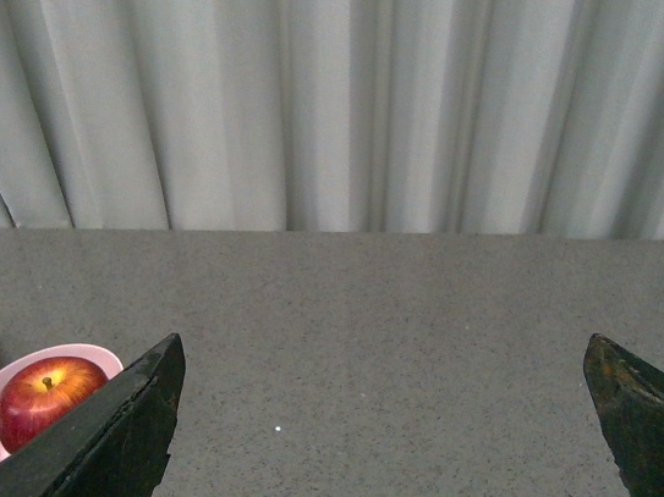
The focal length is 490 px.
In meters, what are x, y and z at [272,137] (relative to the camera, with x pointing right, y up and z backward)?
(-0.080, 0.150, -0.653)

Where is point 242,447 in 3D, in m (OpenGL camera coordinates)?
(-0.075, -0.167, -0.411)

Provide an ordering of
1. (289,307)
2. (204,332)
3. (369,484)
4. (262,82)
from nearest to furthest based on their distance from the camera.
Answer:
(369,484), (204,332), (289,307), (262,82)

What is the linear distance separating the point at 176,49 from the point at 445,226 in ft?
1.481

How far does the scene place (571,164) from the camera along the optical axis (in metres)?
0.709

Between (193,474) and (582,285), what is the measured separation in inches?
19.50

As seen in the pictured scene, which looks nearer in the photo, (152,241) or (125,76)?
(125,76)

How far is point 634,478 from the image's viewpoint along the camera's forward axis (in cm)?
8.6

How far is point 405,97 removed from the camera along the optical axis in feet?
2.121

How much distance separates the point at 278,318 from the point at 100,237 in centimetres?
32.5

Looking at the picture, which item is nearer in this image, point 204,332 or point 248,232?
point 204,332

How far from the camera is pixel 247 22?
56.8 cm

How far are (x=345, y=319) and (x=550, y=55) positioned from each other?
1.338ft

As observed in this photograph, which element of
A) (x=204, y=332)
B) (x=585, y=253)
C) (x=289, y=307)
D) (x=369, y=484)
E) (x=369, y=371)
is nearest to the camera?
(x=369, y=484)

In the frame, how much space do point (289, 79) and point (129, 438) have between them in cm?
60.8

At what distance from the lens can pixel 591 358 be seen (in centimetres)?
9.9

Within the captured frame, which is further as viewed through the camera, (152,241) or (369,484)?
(152,241)

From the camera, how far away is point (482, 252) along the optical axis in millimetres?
674

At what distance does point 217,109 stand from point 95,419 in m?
0.593

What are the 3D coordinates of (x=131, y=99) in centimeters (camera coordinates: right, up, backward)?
(-25.6, 19.1, -61.7)

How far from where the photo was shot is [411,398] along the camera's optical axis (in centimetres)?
45.3

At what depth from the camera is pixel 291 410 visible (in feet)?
1.454

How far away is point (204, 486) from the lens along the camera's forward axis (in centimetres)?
38.2
